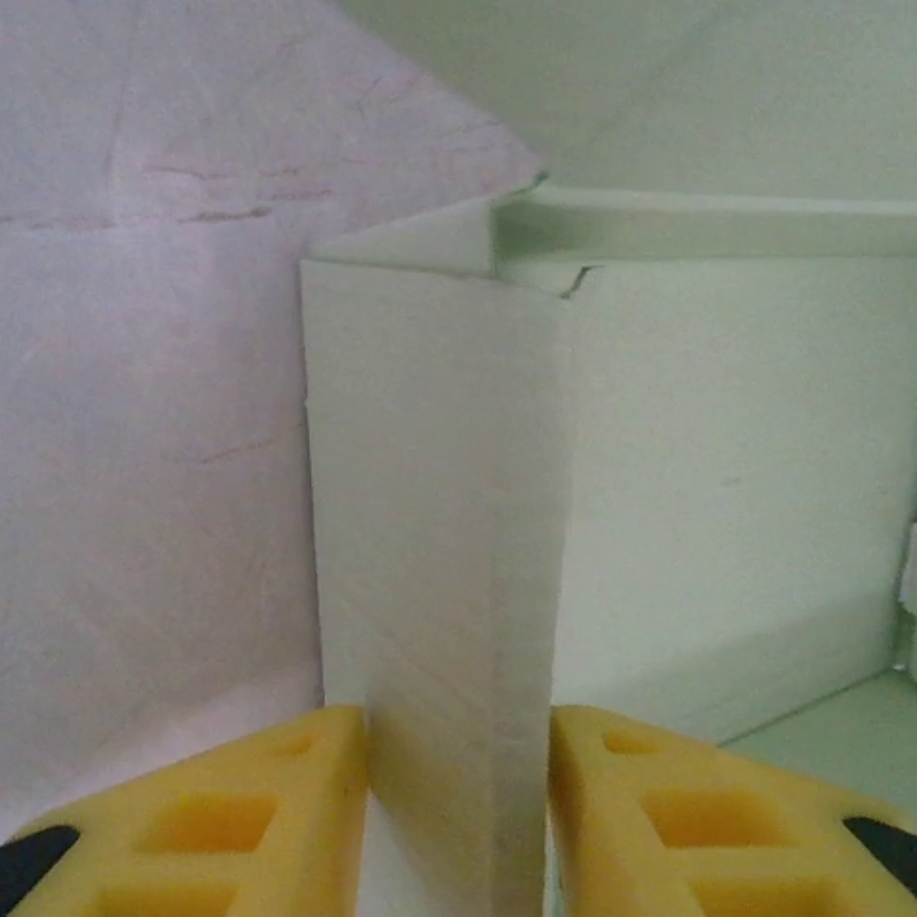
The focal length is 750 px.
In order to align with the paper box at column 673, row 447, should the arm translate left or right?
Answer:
right
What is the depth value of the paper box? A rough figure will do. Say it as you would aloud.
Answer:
thirteen centimetres
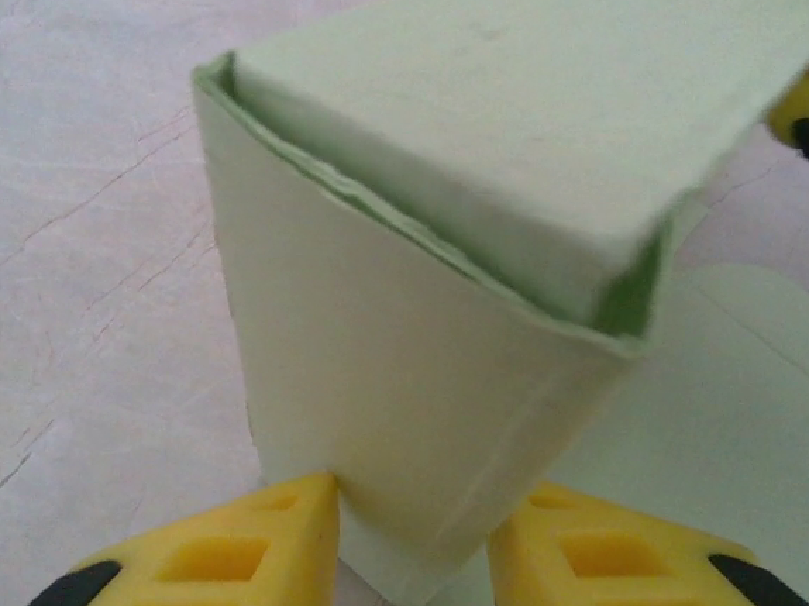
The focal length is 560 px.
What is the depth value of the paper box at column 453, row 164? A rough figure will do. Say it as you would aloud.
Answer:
five centimetres
